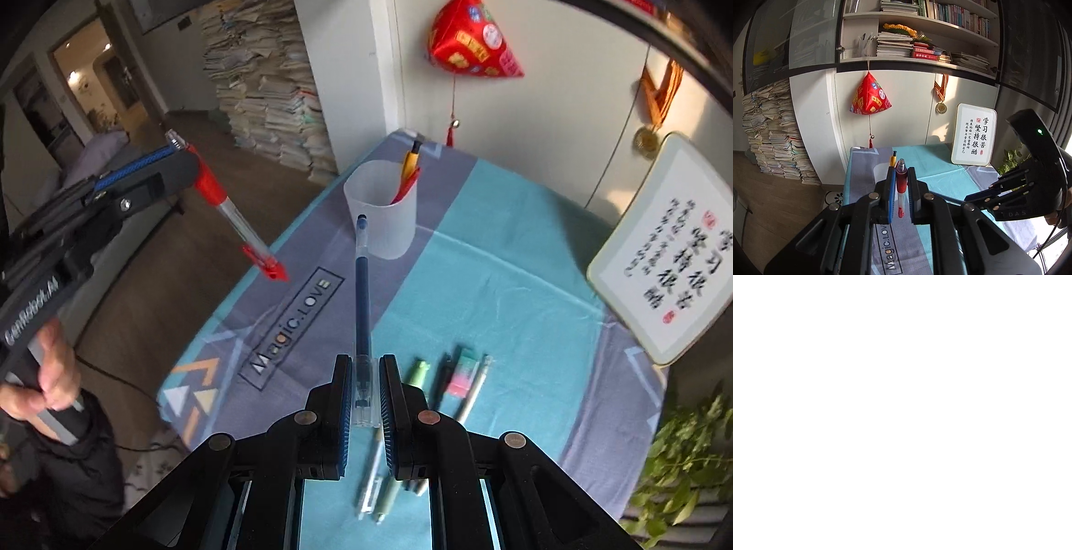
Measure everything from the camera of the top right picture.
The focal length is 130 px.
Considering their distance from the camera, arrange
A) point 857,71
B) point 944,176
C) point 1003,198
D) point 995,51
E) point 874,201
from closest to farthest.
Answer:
point 874,201 → point 1003,198 → point 944,176 → point 857,71 → point 995,51

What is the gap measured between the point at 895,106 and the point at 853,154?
1.103 feet

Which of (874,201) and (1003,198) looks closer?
(874,201)

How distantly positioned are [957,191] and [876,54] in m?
0.718

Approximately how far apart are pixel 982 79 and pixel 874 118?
0.733 metres

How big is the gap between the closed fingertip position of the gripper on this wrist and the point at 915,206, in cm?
6.3

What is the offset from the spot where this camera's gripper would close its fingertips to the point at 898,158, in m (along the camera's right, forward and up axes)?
(-0.018, 0.366, -0.042)

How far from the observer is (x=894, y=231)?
0.256 meters

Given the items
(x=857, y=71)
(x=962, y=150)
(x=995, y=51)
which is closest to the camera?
(x=962, y=150)

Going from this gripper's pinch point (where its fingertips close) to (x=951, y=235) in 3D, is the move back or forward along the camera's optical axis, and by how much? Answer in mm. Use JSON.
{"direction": "back", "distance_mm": 89}

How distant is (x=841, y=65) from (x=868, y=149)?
1.451 feet

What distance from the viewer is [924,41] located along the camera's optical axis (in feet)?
2.119

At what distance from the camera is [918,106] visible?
2.297ft

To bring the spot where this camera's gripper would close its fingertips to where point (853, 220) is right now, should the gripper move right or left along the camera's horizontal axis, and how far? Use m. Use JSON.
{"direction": "left", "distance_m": 0.025}

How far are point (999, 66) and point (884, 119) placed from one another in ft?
2.888

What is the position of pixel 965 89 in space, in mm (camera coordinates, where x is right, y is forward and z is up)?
(371, 682, 295)

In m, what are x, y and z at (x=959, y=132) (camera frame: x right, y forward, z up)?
(0.215, 0.464, 0.020)

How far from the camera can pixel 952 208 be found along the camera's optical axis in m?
0.067

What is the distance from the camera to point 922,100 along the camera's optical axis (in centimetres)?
68.3

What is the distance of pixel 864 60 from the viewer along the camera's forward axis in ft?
1.734

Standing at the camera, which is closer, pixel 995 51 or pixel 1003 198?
pixel 1003 198

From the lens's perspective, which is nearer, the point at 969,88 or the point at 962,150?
the point at 962,150

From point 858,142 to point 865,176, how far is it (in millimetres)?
393

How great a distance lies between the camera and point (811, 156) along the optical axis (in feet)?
2.217

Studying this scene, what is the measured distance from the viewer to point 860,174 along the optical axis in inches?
16.11

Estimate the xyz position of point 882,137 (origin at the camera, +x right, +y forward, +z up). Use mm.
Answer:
(-124, 763, 3)

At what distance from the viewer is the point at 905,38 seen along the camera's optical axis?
523mm
